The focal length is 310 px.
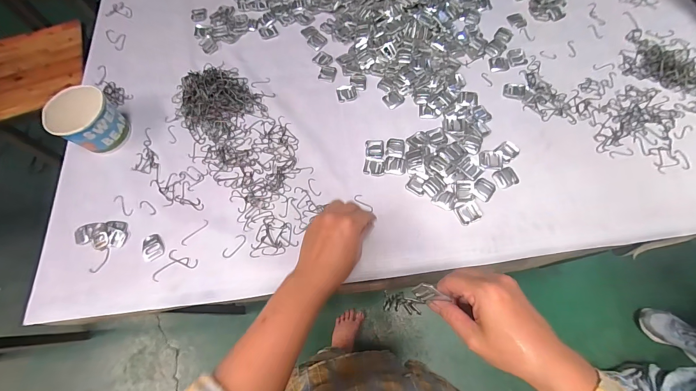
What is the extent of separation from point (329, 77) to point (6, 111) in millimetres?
898

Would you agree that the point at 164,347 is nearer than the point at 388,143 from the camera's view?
No

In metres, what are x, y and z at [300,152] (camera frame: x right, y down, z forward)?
(-0.080, -0.072, 0.521)

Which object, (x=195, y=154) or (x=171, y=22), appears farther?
(x=171, y=22)

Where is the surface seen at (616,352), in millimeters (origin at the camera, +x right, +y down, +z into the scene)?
(940, 550, 1074)

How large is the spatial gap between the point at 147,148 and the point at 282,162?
24.1 centimetres

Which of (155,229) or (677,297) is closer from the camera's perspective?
(155,229)

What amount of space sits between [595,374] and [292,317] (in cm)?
26.3

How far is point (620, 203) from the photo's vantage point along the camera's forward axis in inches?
18.46

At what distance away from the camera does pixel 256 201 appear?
0.489 meters

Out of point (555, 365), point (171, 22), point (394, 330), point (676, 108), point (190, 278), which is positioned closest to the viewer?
point (555, 365)

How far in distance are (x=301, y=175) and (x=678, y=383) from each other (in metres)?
1.227

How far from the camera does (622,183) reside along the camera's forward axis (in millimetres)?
479

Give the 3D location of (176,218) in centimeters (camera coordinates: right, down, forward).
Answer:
(-26.9, 3.6, 48.1)

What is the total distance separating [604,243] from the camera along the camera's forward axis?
1.461ft

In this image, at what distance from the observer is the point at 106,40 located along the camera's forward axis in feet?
2.039

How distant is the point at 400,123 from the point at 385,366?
1.255 ft

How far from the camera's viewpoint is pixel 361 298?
1172 mm

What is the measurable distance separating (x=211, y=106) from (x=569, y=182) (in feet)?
1.992

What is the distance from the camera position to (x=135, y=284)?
0.449 metres

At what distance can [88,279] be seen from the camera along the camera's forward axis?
0.457 m

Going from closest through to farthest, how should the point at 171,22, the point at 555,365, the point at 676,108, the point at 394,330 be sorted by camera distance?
the point at 555,365
the point at 676,108
the point at 171,22
the point at 394,330

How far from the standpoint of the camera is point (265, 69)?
585mm
